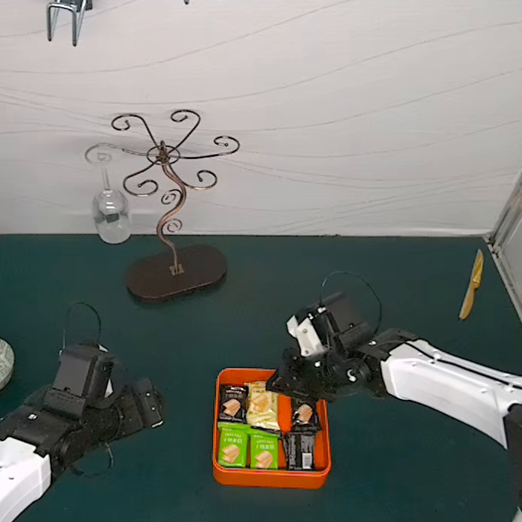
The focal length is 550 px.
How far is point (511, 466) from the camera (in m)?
0.505
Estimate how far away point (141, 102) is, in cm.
102.1
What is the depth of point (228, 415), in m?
0.930
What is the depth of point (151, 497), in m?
0.859
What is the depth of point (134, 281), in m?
1.163
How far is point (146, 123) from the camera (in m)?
0.968
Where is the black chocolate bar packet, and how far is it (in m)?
(300, 439), 0.900 m
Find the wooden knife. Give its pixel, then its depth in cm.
(466, 311), 110.3 cm
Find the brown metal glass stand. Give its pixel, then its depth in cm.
(181, 269), 116.1 cm
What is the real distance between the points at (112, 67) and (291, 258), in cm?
52.2
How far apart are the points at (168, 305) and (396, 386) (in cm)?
57.8
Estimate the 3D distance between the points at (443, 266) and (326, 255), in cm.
25.4
